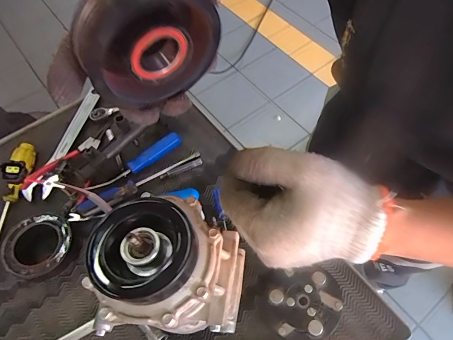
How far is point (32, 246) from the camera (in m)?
0.447
